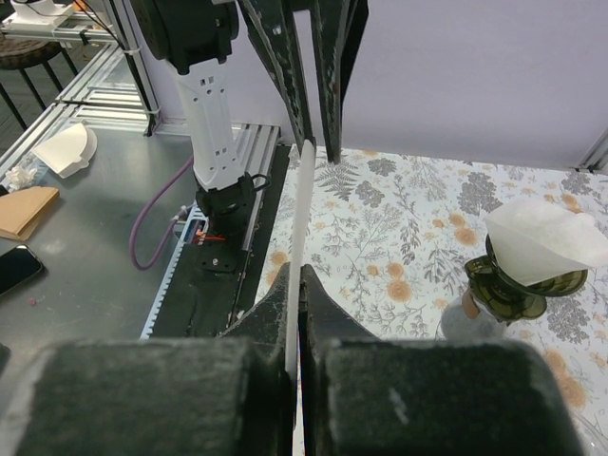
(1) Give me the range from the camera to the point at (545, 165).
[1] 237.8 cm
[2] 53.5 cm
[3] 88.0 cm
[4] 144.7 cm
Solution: 3
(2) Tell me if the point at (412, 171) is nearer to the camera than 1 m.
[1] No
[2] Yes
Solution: 2
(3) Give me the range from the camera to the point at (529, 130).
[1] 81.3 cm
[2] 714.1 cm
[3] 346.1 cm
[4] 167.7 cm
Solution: 1
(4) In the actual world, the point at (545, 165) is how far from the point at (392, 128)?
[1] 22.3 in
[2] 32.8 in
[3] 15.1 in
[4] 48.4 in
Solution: 3
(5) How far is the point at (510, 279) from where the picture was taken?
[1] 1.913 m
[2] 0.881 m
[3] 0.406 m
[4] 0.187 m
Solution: 3
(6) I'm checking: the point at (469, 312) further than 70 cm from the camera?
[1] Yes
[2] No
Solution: 2
